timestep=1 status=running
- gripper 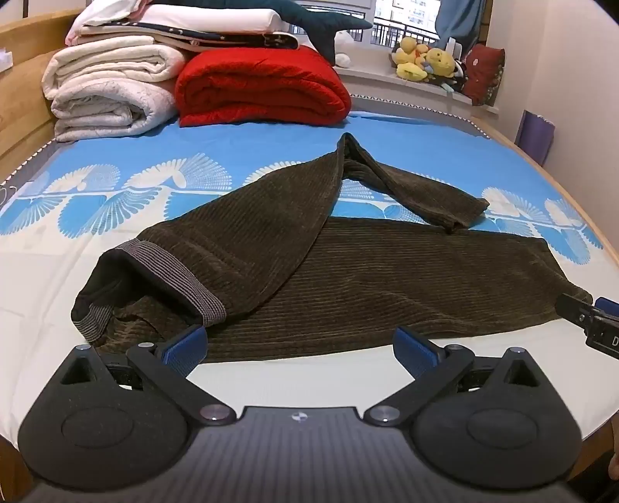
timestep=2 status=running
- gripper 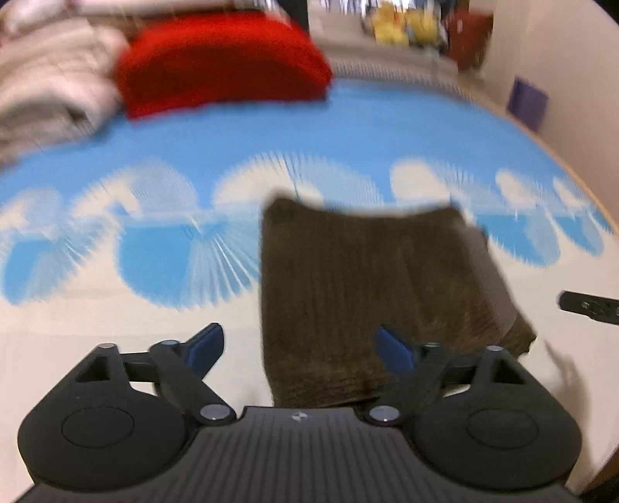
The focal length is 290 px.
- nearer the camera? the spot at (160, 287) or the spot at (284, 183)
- The closer one is the spot at (160, 287).
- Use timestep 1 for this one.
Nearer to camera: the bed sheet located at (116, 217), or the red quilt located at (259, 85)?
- The bed sheet is nearer the lens.
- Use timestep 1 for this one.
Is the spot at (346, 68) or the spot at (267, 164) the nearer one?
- The spot at (267, 164) is closer to the camera.
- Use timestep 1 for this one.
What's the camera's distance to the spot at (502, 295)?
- Roughly 41 centimeters from the viewpoint.
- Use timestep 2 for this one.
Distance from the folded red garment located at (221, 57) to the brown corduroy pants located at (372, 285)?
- They're about 63 centimeters apart.
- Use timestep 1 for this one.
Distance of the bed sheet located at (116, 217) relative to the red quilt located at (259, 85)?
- That's roughly 57 centimeters.
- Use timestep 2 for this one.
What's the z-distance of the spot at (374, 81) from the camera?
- Close to 102 centimeters.
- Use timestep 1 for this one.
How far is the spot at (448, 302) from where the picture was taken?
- Estimated at 39 centimeters.
